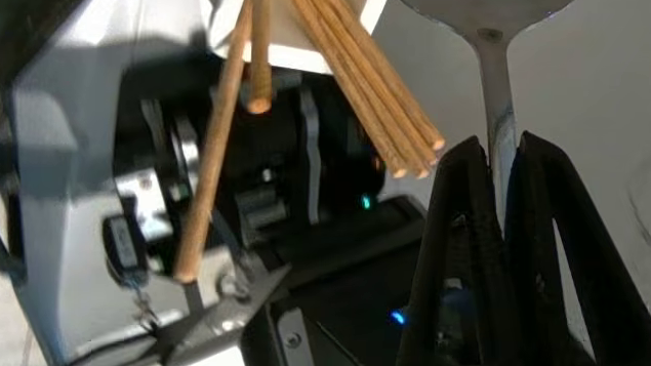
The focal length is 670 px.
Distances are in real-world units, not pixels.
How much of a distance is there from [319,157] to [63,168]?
300 mm

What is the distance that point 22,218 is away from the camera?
2.508 feet

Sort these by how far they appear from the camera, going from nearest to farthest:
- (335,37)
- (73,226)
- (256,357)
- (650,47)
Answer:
(650,47) < (335,37) < (256,357) < (73,226)

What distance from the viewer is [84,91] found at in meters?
0.677

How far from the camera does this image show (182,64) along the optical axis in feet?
2.362

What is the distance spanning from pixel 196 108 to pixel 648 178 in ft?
1.948

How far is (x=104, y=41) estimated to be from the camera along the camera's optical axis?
653 mm

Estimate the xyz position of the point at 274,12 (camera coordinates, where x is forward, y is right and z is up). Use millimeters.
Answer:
(334, -24, 83)

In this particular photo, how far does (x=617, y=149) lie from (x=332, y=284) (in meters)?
0.291

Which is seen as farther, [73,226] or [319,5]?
[73,226]

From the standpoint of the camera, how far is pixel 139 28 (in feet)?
2.198

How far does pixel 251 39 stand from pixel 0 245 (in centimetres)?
58.5

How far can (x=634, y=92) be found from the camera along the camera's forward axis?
0.241m

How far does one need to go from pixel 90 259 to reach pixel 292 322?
383mm

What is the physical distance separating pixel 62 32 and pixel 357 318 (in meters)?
0.380

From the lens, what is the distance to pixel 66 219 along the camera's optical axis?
750 mm

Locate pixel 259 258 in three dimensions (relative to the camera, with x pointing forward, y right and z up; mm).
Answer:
(561, -52, -62)

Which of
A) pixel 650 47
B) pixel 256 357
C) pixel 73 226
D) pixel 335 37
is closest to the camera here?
pixel 650 47

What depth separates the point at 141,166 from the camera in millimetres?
786

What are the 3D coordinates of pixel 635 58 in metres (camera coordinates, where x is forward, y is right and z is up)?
(0.241, 0.119, 0.048)

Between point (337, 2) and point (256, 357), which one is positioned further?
point (256, 357)

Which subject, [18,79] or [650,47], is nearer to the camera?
[650,47]

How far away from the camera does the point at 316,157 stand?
88.2 cm
